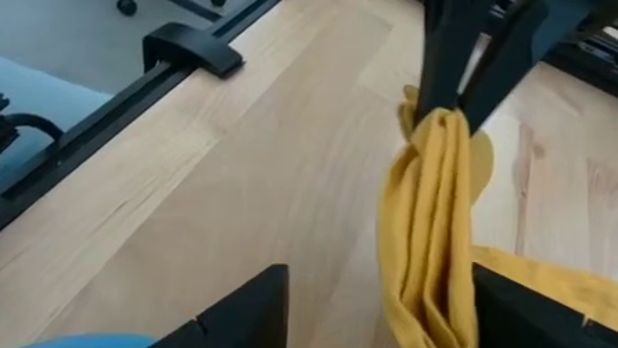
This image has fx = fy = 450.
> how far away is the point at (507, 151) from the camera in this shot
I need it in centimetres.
32.5 centimetres from the camera.
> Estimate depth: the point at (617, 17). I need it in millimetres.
Looks like 132 millimetres.
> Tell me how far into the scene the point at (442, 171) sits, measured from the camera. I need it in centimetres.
The point at (442, 171) sits about 11.3 centimetres away.
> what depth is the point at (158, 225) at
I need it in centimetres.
About 21.4 centimetres.
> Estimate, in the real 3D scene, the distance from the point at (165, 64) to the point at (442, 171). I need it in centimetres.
About 23.1 centimetres.
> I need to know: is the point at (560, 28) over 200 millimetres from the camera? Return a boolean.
false
